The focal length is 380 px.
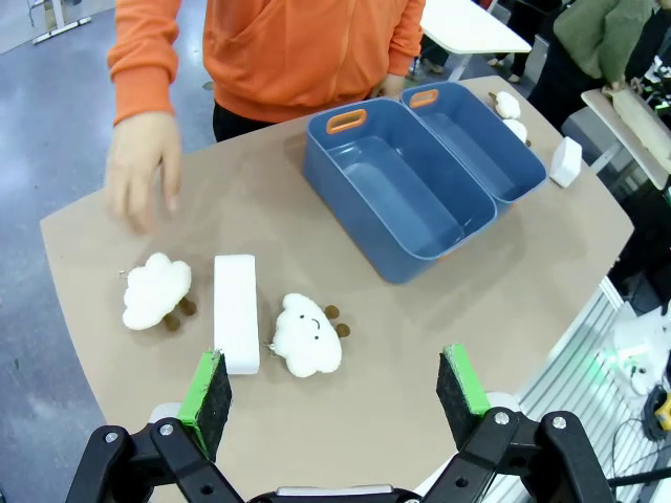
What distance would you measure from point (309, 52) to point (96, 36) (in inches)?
100.44

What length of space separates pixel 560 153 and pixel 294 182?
2.144 feet

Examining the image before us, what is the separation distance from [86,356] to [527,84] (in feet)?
10.815

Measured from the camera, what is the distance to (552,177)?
0.783 m

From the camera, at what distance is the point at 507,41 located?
3.922 ft

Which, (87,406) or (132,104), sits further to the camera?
(87,406)

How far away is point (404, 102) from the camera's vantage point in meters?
0.662

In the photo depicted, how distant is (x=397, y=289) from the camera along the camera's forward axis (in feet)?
1.793

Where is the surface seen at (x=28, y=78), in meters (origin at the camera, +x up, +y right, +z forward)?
(1.180, -2.017, 1.702)

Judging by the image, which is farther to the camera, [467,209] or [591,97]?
[591,97]

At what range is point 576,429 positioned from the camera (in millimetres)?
82

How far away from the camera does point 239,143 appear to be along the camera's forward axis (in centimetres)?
60.7

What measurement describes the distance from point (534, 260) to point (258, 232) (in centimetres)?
49.6

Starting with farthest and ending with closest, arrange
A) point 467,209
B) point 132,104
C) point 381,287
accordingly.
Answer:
point 467,209
point 381,287
point 132,104

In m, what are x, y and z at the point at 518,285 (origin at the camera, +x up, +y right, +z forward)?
(-0.049, 0.318, 0.607)

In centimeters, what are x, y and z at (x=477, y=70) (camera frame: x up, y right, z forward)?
(140.7, 107.4, 249.6)

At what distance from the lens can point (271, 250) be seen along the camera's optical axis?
528 mm

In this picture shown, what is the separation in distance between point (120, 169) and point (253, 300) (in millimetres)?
212

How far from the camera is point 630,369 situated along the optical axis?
0.720 m

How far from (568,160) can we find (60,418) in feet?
5.644

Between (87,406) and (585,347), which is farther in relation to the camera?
(87,406)

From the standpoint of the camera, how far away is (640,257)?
158.9 centimetres

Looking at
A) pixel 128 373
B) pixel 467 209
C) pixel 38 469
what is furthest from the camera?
pixel 38 469
